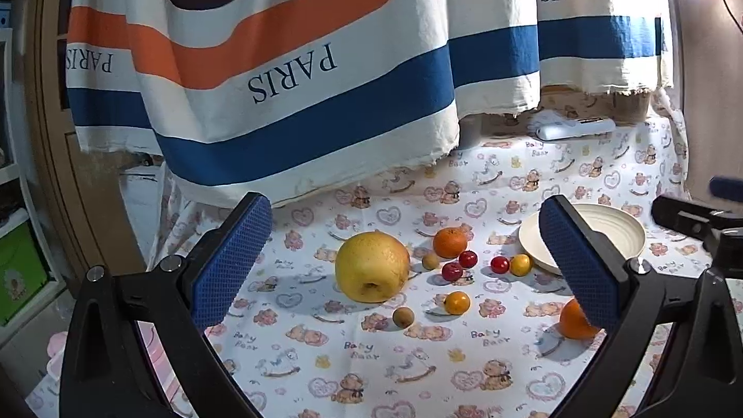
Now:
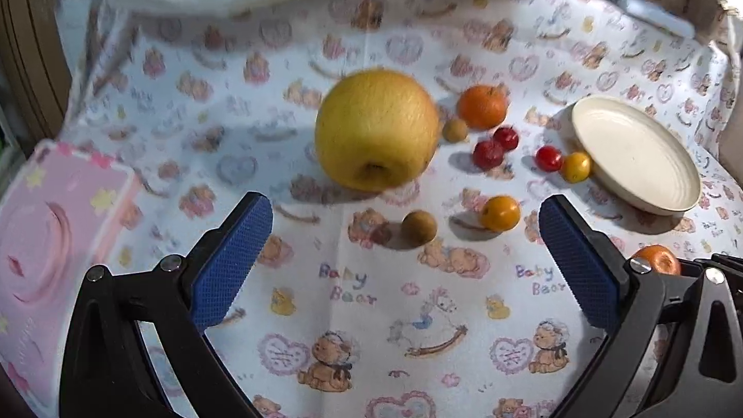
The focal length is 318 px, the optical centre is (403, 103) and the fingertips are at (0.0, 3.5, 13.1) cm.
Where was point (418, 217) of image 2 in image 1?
[401, 310]
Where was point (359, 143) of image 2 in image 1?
[358, 272]
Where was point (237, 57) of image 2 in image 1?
[279, 233]
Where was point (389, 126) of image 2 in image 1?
[372, 260]
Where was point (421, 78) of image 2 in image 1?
[404, 232]
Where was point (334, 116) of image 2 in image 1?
[342, 260]
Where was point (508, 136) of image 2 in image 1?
[468, 256]
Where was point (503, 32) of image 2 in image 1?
[452, 189]
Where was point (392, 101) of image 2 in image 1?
[373, 247]
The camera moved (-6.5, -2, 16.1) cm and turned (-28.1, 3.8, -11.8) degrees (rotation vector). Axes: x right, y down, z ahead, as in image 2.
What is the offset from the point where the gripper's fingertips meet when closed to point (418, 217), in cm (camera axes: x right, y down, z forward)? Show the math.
In image 1: (401, 310)
Lens distortion: too large to triangulate
Depth ≈ 19.9 cm
Right of the camera ≈ 1.0 cm
Down from the camera ≈ 7.5 cm
From the fingertips = (right, down, depth) - fingertips = (1.0, 7.5, 19.9) - (0.0, 3.5, 13.1) = (1.0, 4.0, 6.8) cm
Would the fingertips close on that exact spot? no
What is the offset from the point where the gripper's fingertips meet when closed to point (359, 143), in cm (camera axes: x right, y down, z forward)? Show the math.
In image 1: (358, 272)
Lens distortion: too large to triangulate
Depth ≈ 19.1 cm
Right of the camera = (x - centre x) × depth / focal length = (359 - 403) × 19.1 / 318 = -2.6 cm
Down from the camera = (y - centre y) × depth / focal length = (143 - 103) × 19.1 / 318 = 2.4 cm
From the fingertips = (right, down, depth) - fingertips = (-2.6, 2.4, 19.1) - (0.0, 3.5, 13.1) = (-2.6, -1.1, 6.0) cm
Would the fingertips close on that exact spot? no
